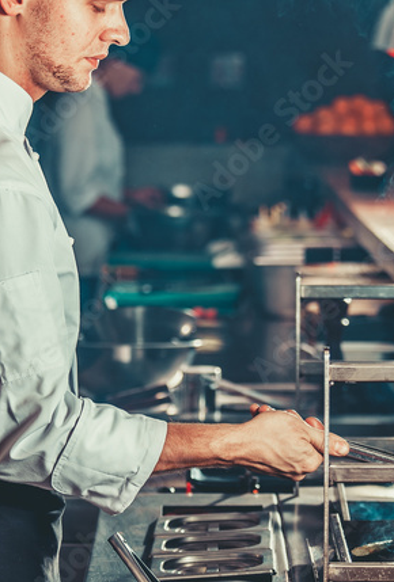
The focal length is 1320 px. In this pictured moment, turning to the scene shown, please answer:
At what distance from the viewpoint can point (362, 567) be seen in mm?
1962

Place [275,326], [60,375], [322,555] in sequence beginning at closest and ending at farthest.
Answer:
[60,375], [322,555], [275,326]

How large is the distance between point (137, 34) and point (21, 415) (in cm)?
636

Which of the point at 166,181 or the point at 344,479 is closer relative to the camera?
the point at 344,479

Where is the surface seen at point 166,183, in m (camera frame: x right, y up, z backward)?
(-0.19, 0.66, -8.15)

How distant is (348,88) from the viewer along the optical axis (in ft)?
27.0

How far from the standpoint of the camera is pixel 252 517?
2657 mm

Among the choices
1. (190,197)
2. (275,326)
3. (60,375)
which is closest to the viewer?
(60,375)

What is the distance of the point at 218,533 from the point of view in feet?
8.37

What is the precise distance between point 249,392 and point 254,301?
9.43ft

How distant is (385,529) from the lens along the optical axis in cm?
238

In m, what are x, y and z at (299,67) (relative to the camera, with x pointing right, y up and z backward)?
(0.62, 1.36, -8.09)

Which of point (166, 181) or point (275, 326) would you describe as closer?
point (275, 326)

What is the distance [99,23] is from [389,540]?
1.02 metres

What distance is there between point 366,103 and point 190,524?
5.50m

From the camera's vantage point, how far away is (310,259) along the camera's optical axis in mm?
5888

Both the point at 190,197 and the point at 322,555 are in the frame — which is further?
the point at 190,197

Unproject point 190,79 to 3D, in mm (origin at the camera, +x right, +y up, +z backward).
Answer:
(-38, 1282, -8069)

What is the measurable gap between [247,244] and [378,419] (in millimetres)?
3618

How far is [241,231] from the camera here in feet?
24.0

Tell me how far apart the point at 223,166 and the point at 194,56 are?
68 cm

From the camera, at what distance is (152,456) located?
6.16ft

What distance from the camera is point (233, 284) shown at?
609cm
